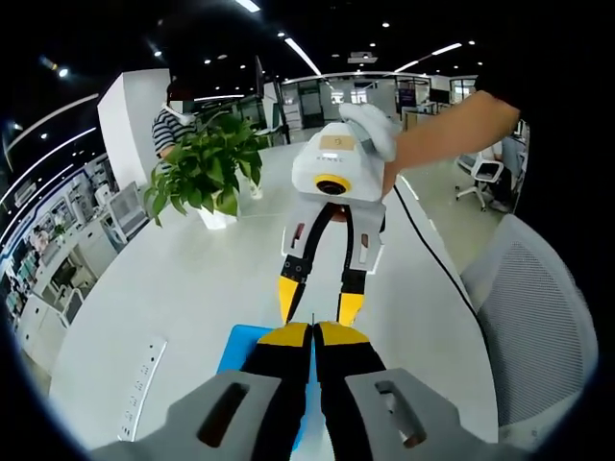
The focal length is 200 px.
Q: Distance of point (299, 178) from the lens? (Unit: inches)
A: Close to 6.1 in.
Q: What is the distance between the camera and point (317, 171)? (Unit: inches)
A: Somewhere near 5.4 in.
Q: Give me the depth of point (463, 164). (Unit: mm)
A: 1655 mm, roughly.
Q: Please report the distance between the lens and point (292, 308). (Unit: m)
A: It's 0.189 m away.
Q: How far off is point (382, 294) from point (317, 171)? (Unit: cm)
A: ~27.6 cm
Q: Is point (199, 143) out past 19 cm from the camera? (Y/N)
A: Y
